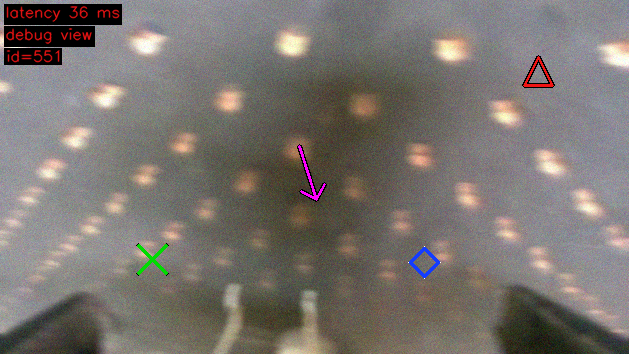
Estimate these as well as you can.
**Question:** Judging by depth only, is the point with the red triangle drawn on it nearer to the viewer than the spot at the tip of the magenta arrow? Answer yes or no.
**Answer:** yes

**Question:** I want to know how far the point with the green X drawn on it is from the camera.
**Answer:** ~0.134 m

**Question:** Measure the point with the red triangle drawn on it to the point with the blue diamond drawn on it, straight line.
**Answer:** ~0.063 m

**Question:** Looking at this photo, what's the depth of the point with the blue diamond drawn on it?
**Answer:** ~0.117 m

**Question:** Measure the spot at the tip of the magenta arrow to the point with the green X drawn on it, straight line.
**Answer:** ~0.067 m

